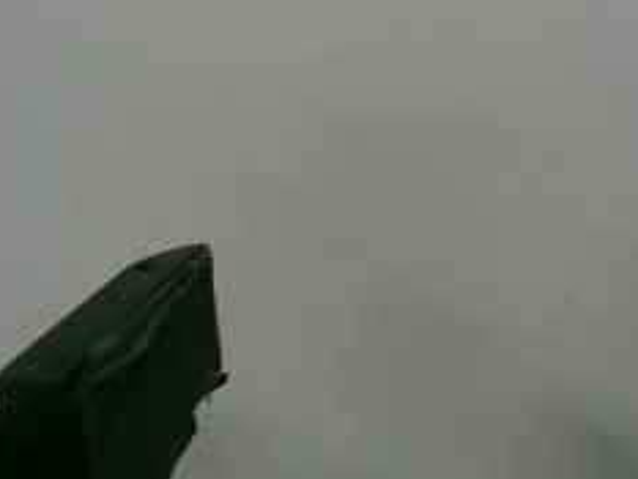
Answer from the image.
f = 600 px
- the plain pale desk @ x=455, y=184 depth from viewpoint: 15.2 centimeters
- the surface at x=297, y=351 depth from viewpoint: 13.6 centimeters
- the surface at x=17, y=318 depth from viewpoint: 15.1 centimeters
